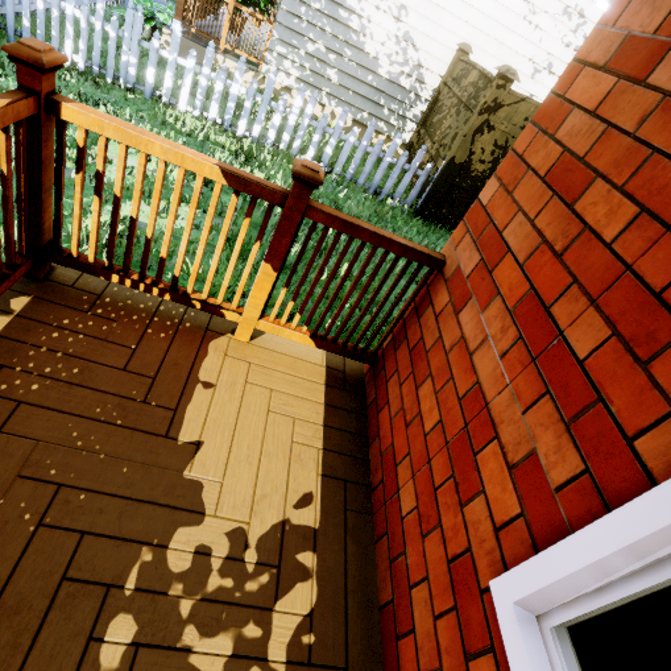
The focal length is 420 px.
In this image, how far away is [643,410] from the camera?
3.18ft

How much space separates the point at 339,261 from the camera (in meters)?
2.13

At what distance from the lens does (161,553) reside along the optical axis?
1567 millimetres

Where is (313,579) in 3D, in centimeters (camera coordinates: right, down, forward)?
(-9, 96, 172)

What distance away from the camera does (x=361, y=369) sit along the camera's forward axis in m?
2.71

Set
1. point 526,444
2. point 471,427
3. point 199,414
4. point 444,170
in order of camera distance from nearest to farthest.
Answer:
point 526,444 < point 471,427 < point 199,414 < point 444,170

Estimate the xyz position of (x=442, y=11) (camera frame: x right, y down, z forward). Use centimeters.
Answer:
(206, -626, 779)

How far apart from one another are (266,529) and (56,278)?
1.67 metres

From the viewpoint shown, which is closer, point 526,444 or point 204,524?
point 526,444

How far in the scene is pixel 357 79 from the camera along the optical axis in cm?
859

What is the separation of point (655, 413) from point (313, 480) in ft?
4.74

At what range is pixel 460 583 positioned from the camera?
4.46 ft

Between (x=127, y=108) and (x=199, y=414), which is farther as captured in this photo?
(x=127, y=108)

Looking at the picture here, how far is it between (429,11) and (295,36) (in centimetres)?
262

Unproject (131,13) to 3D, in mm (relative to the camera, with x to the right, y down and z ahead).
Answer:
(-2778, -4380, 5529)

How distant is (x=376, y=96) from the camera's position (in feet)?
28.9

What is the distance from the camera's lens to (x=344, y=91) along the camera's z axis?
28.7 ft

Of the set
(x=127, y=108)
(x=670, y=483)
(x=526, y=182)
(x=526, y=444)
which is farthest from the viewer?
(x=127, y=108)

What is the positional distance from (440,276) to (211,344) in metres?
1.29

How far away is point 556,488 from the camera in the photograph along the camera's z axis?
3.70 ft

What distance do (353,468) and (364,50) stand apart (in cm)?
887

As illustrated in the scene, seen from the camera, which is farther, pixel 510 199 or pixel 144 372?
pixel 144 372

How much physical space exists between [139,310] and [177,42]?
540 centimetres
